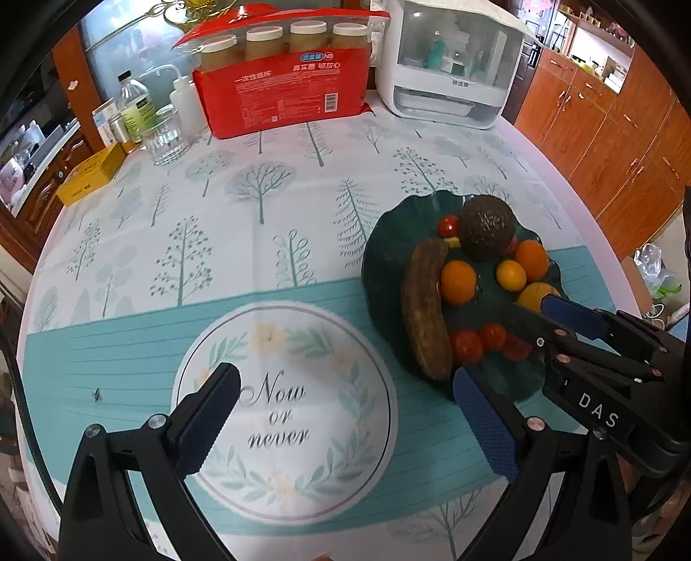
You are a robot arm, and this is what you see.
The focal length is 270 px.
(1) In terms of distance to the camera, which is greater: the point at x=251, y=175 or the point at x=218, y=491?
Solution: point at x=251, y=175
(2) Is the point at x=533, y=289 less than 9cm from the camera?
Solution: Nope.
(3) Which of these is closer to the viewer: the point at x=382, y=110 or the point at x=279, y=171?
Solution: point at x=279, y=171
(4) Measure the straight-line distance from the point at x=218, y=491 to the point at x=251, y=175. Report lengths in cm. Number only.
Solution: 37.5
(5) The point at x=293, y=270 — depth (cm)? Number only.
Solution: 26.2
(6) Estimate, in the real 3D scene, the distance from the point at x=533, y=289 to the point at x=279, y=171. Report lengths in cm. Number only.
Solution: 34.0
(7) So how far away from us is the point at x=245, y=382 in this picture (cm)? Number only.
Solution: 21.1
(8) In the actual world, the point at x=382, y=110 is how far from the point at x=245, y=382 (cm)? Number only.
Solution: 52.1
